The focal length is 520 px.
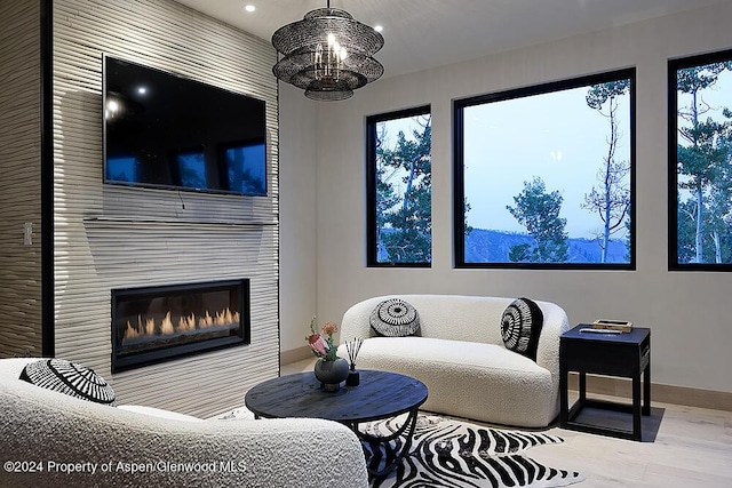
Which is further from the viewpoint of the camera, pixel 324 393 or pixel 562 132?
pixel 562 132

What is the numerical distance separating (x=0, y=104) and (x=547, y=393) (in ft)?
12.3

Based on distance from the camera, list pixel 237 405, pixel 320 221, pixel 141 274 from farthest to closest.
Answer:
pixel 320 221
pixel 237 405
pixel 141 274

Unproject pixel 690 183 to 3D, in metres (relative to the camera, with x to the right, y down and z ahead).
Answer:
(2.39, -0.45, 3.82)

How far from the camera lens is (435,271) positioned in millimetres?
4938

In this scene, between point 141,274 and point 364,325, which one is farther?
point 364,325

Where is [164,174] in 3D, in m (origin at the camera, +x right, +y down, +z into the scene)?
(-1.29, -0.45, 3.33)

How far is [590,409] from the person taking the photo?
3635 millimetres

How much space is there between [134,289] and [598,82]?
12.6 feet

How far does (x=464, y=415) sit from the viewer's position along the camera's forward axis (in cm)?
345

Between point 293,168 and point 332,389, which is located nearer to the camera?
point 332,389

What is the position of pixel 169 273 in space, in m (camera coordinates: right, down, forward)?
(-1.30, 0.20, 3.45)

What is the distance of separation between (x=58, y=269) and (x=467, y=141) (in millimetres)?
3528

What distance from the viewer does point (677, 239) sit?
385 cm

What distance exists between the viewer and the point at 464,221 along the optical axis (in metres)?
4.92

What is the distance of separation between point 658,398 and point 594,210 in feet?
4.95

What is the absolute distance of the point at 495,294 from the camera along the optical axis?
458 centimetres

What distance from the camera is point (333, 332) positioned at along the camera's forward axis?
271 cm

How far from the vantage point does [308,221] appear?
5562 mm

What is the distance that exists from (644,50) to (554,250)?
5.51ft

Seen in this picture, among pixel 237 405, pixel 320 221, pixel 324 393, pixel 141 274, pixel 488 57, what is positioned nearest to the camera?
pixel 324 393

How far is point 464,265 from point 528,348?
1.42m

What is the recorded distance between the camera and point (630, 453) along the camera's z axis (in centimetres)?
285
